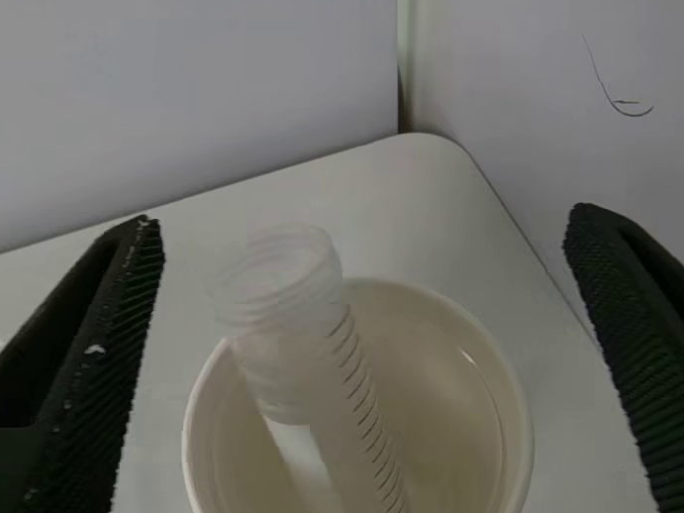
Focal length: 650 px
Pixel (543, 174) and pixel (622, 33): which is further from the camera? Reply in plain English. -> My answer is pixel (543, 174).
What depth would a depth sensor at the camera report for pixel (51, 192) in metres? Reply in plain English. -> Pixel (51, 192) sits about 0.301 metres away.
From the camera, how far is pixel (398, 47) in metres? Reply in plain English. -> That's 0.311 metres.
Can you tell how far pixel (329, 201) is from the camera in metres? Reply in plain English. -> 0.307 metres, roughly.
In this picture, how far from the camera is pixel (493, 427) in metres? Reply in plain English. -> Pixel (493, 427) sits about 0.144 metres away.
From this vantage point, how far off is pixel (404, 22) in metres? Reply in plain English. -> About 0.303 metres from the camera.
